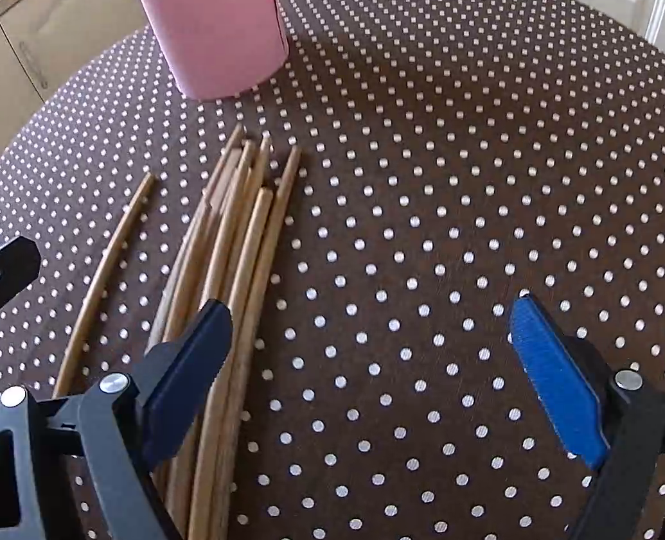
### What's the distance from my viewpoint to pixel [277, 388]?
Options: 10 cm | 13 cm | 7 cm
13 cm

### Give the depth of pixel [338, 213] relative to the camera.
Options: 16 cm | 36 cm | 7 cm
16 cm

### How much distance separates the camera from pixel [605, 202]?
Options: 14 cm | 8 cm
14 cm

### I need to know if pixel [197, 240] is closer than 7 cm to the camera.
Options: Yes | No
No

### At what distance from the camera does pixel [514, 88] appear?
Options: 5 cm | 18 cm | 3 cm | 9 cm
18 cm

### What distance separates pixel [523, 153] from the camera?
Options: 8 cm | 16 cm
16 cm

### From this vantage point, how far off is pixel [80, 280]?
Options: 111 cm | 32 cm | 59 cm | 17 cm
17 cm

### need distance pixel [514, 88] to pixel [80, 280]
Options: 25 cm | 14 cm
25 cm

